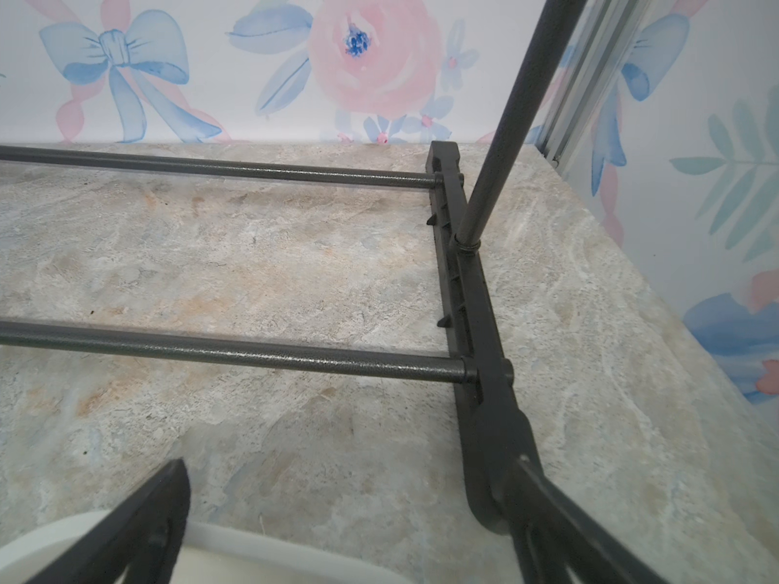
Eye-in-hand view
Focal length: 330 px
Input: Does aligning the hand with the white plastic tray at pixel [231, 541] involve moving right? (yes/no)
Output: No.
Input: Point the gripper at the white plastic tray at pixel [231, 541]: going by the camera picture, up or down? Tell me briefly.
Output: The gripper should go down.
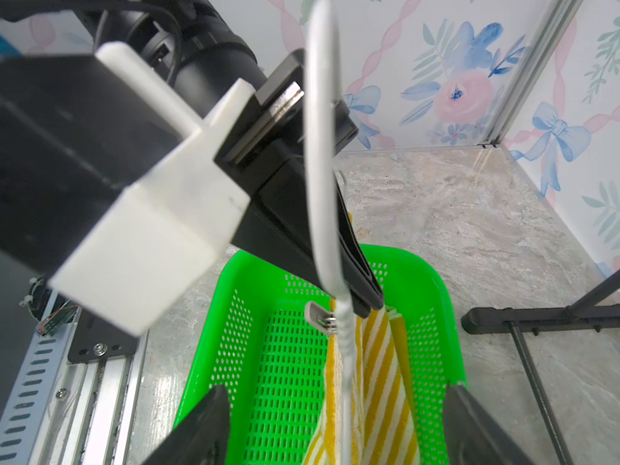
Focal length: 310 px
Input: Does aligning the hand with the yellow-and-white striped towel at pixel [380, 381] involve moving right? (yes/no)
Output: Yes.
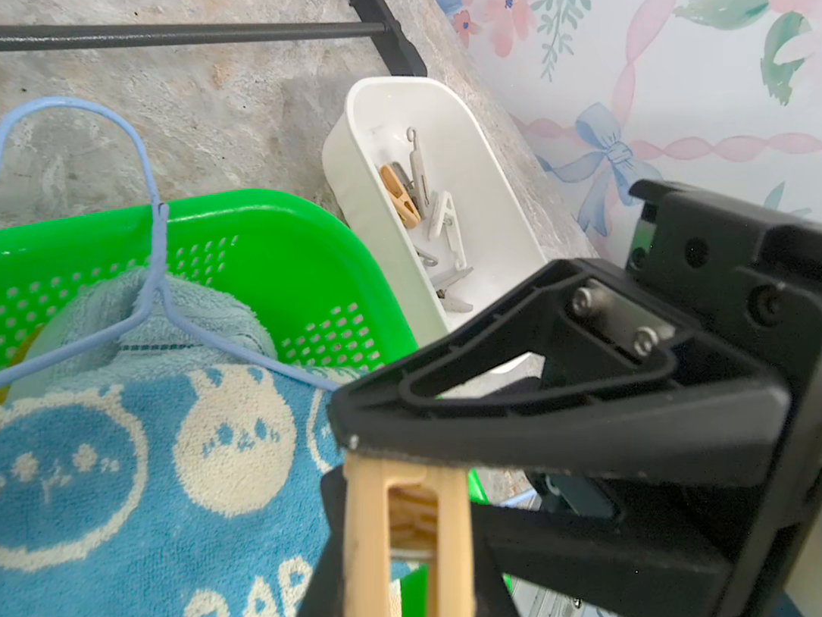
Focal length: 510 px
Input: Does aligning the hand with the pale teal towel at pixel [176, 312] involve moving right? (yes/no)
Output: No.
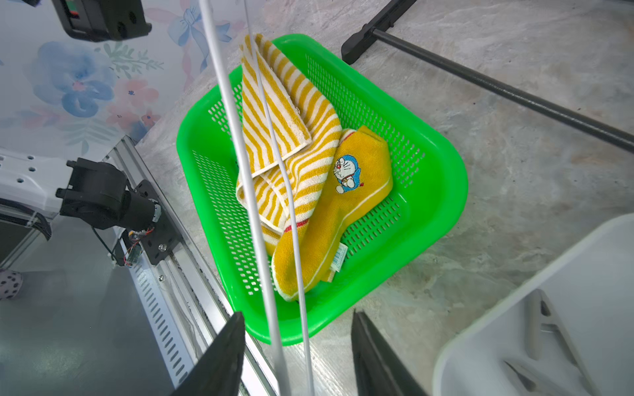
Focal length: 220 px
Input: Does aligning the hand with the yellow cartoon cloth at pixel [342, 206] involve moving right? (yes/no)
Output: Yes.
